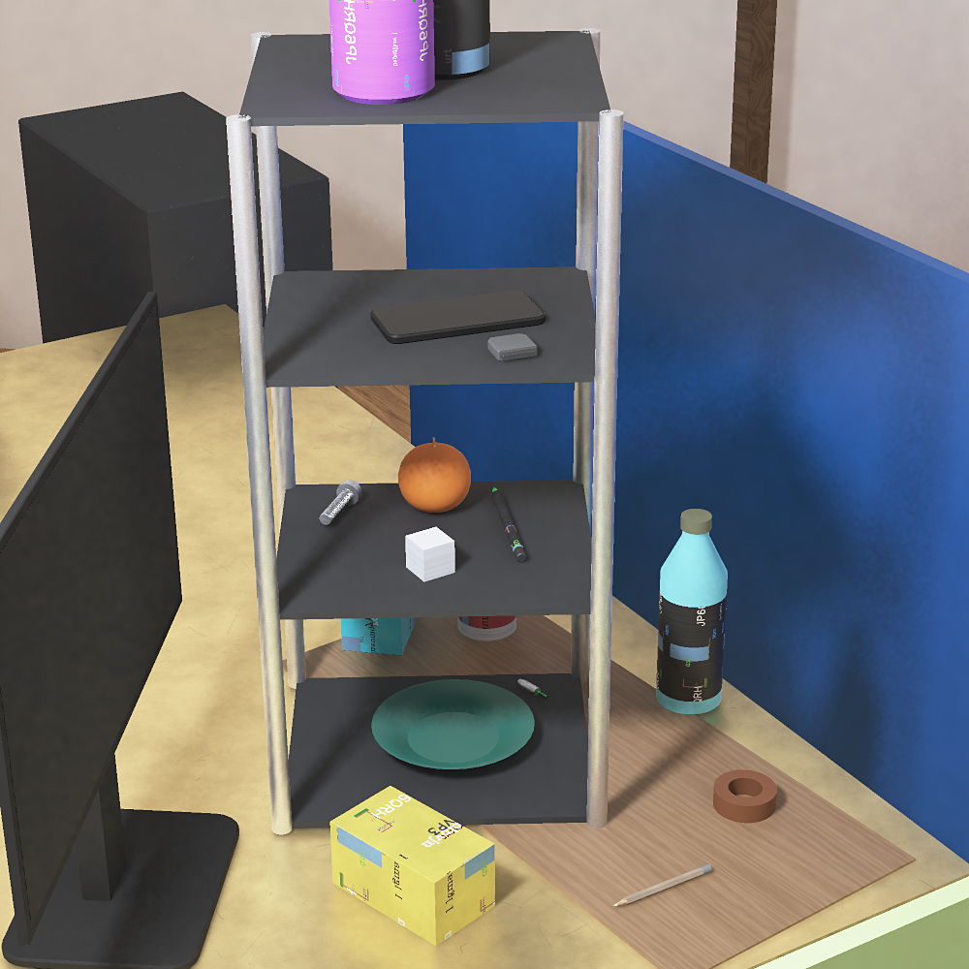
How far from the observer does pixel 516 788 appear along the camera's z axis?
1979mm

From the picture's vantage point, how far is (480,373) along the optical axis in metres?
1.74

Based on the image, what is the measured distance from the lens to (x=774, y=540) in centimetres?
257.5

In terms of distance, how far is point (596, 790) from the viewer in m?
1.91

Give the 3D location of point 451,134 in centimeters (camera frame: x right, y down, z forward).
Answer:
(-4.8, -50.6, 303.3)

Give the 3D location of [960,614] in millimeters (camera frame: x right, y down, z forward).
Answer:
(522, 143, 2303)

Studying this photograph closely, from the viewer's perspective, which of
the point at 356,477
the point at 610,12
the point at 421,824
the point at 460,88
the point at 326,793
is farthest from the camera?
the point at 610,12

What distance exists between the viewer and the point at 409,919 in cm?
180.2

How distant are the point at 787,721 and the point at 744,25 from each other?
6.038 ft

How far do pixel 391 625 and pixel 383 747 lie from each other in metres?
0.21

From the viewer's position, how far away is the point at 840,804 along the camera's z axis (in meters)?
1.97

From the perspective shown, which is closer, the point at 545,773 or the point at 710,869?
the point at 710,869

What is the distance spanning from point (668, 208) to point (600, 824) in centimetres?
94.5

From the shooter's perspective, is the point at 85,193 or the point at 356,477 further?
the point at 85,193

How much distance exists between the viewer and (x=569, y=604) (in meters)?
1.84

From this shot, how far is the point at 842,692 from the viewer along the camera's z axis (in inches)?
99.56

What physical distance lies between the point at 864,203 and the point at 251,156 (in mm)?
2981
